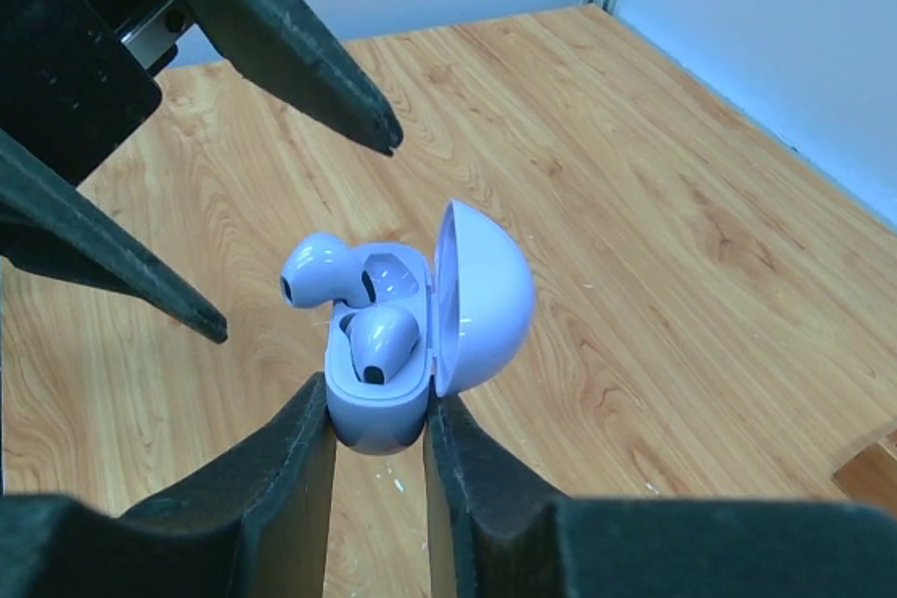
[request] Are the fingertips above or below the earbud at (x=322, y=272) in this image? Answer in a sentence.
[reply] In the image, the fingertips are below the earbud at (x=322, y=272).
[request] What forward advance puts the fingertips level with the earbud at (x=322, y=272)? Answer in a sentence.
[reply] It's 0.6 cm.
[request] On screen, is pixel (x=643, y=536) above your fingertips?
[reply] No.
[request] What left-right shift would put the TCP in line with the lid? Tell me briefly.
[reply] For the lid: 2.0 cm right.
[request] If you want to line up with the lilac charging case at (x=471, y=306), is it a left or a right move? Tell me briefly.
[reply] My answer: right.
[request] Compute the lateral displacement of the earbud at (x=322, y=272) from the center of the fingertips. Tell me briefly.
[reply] Roughly 1.1 cm left.
